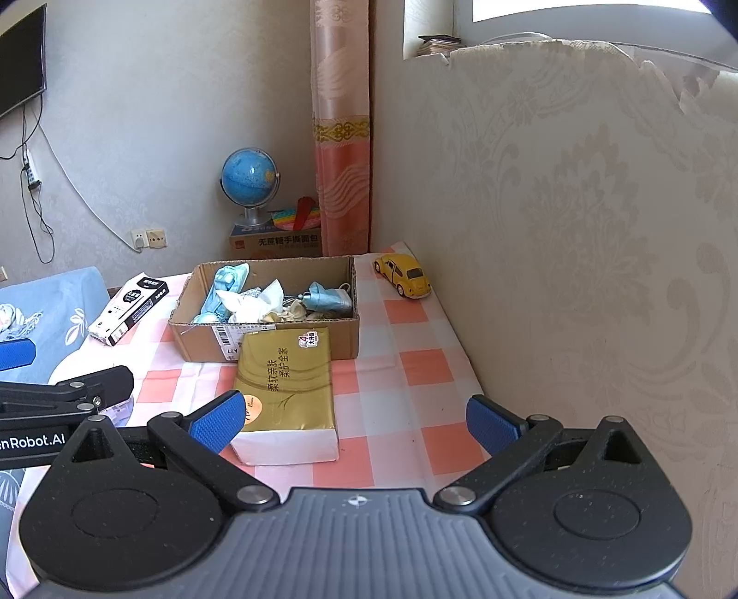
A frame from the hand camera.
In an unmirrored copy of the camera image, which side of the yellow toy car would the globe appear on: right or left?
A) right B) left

B) left

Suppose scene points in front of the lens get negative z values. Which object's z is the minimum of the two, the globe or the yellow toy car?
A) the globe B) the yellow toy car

A) the globe

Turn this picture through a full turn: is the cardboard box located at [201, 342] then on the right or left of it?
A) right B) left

B) left

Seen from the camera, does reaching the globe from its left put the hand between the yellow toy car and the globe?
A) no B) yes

A) no

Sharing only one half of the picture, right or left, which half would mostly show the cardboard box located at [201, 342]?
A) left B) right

A) left

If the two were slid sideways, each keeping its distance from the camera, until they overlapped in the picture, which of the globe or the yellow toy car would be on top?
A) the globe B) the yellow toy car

B) the yellow toy car

